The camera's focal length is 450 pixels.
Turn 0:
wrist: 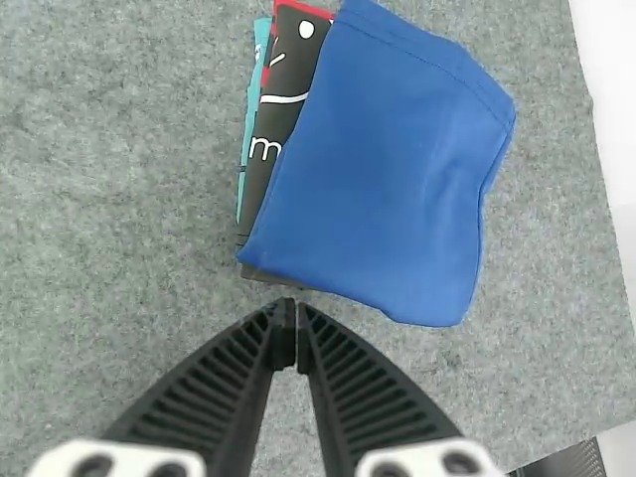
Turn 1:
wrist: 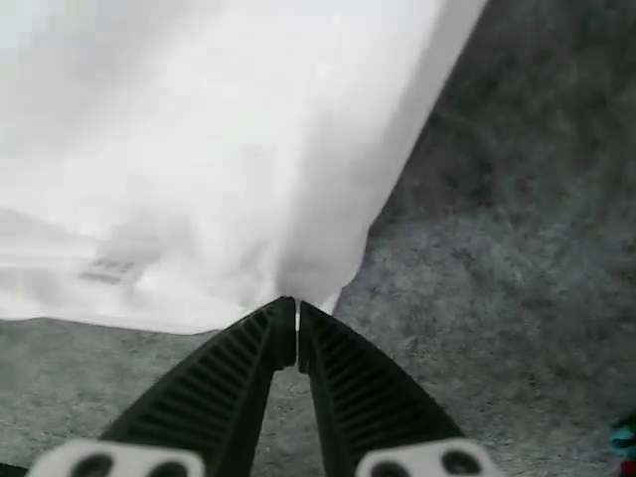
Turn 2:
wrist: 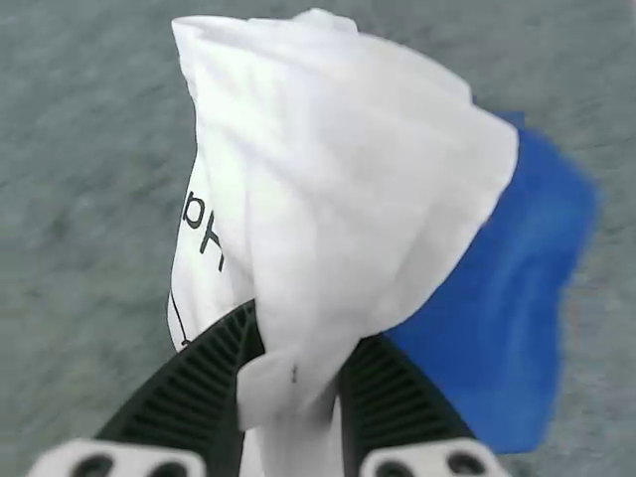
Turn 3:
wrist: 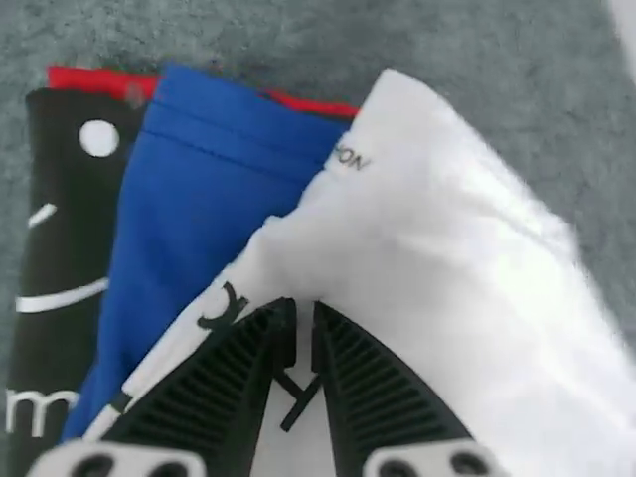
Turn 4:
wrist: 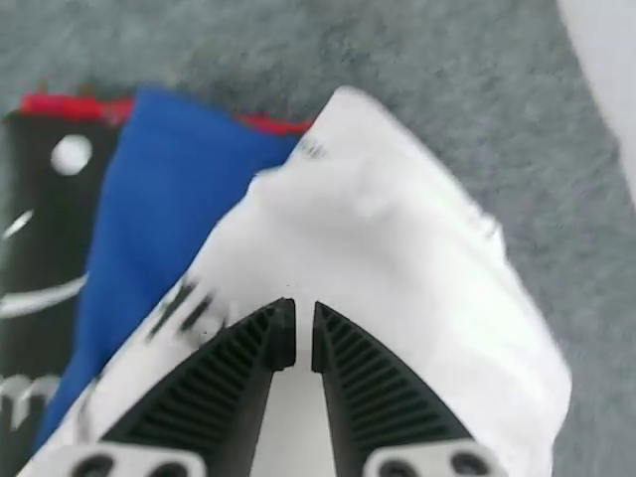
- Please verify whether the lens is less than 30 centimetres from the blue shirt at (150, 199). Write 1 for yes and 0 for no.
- 1
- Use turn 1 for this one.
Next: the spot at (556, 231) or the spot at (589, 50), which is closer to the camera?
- the spot at (589, 50)
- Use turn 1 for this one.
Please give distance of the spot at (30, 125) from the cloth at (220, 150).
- 5.7 centimetres
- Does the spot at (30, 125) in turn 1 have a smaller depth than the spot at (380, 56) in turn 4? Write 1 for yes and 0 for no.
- 1
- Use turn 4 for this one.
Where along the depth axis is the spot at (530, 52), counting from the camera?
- 26.9 centimetres
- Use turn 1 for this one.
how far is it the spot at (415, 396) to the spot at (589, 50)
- 9.3 centimetres
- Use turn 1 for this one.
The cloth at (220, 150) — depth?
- 13.3 centimetres
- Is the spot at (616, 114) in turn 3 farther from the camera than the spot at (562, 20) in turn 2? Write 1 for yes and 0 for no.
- 0
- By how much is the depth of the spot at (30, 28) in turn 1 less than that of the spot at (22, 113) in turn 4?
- 2.5 centimetres
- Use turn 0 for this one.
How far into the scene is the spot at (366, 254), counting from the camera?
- 26.1 centimetres
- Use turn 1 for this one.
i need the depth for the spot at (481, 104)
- 11.9 centimetres
